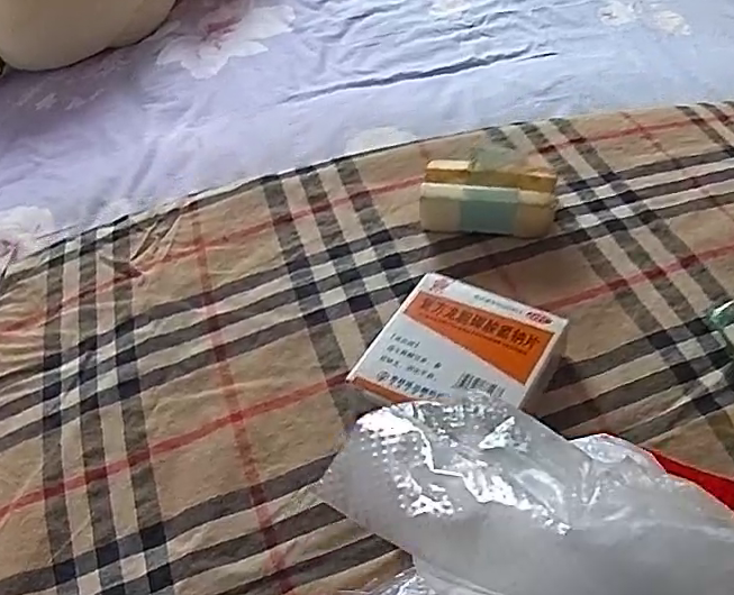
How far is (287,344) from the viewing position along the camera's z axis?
9.18 inches

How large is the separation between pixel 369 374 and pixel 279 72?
713 mm

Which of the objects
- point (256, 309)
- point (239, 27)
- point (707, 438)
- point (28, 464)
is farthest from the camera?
point (239, 27)

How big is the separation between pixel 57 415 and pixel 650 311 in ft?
0.694

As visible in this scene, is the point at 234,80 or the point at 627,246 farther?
the point at 234,80

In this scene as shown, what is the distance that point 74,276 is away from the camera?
27.6 centimetres

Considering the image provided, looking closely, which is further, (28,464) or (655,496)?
(28,464)

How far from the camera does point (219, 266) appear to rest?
0.871ft

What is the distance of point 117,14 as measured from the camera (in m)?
0.895

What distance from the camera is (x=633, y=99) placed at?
731 mm

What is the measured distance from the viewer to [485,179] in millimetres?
255

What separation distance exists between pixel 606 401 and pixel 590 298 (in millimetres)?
45

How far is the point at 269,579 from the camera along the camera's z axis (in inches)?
6.94

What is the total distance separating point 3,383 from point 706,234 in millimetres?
280

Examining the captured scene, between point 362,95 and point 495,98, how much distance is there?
0.149 metres

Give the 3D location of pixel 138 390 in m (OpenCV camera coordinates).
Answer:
(-0.080, 0.028, 0.229)

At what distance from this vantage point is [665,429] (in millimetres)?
191

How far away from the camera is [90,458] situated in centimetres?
21.2

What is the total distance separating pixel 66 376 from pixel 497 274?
0.163 m

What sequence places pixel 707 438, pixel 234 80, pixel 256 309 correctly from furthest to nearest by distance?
pixel 234 80 → pixel 256 309 → pixel 707 438

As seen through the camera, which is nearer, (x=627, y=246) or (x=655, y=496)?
(x=655, y=496)

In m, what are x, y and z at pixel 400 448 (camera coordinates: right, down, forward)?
(0.004, 0.020, 0.092)

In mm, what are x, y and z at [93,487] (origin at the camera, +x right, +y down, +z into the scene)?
(-91, 55, 205)
